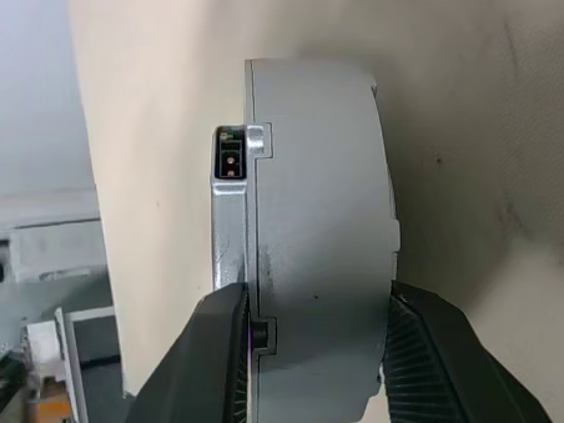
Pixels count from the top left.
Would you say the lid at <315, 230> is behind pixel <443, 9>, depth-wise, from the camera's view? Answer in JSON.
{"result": false}
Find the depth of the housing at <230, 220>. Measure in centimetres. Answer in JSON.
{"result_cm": 9.6}
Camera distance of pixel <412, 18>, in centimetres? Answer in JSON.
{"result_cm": 11.4}
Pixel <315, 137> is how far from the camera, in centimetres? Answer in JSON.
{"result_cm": 9.1}
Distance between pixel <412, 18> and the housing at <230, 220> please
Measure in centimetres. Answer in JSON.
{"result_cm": 6.2}
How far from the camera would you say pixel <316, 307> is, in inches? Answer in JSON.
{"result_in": 3.4}
